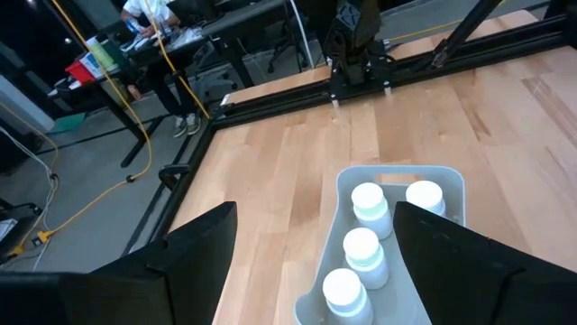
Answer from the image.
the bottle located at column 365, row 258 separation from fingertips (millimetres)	206
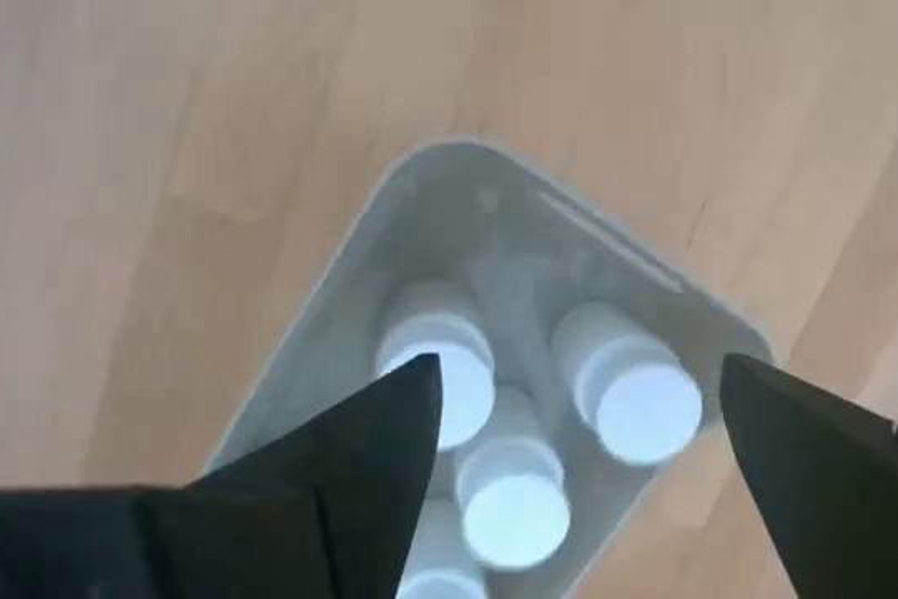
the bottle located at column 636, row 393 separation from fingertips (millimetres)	66
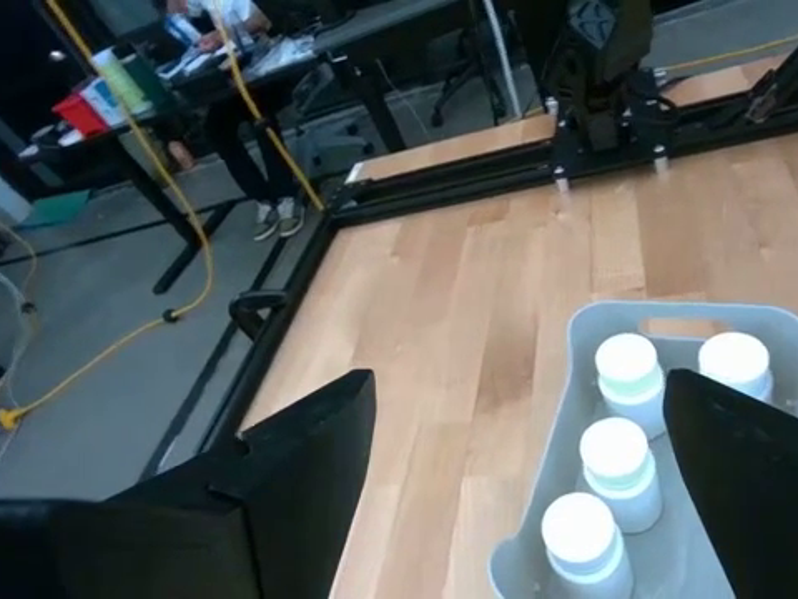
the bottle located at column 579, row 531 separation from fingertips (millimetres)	186
